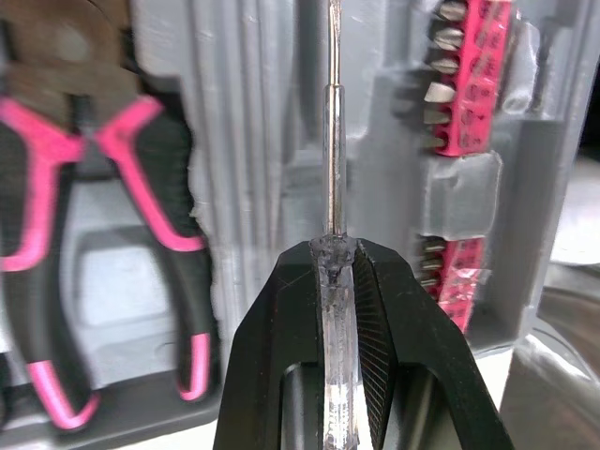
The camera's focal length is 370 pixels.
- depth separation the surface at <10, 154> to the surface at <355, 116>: 3.2 centimetres
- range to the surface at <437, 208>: 14.0 centimetres
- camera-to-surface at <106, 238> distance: 10.7 centimetres
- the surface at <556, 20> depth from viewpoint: 12.8 centimetres
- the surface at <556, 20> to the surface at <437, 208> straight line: 7.6 centimetres
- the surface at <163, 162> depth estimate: 10.2 centimetres
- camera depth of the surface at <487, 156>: 13.9 centimetres
